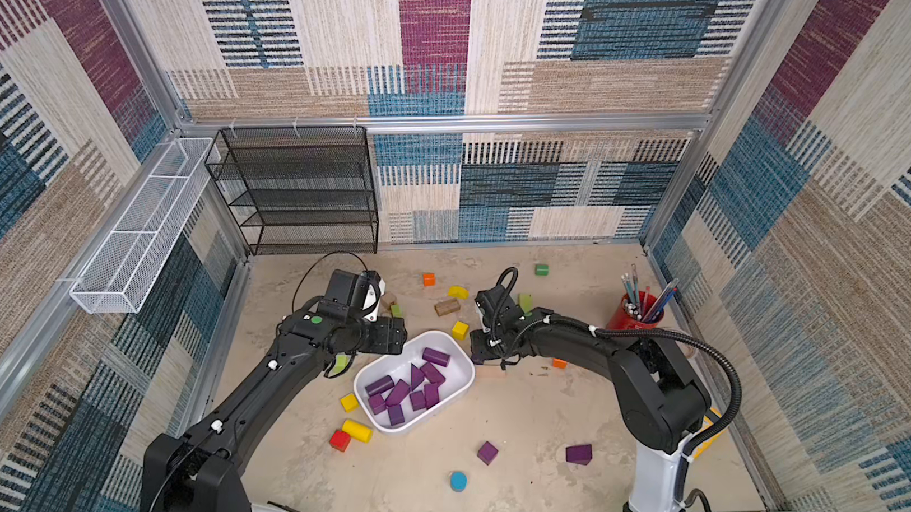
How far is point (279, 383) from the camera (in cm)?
51.2
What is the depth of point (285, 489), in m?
0.826
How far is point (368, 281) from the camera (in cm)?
67.6
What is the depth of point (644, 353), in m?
0.561
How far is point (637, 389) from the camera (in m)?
0.511
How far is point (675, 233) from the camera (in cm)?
114.9
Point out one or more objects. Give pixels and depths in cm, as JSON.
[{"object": "purple cube", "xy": [377, 404], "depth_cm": 90.5}, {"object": "purple cube", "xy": [487, 451], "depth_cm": 84.6}, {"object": "purple rectangular block", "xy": [400, 390], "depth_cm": 93.5}, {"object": "purple cube near yellow", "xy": [417, 399], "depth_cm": 91.7}, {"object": "blue round disc block", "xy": [458, 478], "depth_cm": 81.3}, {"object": "yellow cylinder block", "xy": [361, 433], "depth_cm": 87.2}]
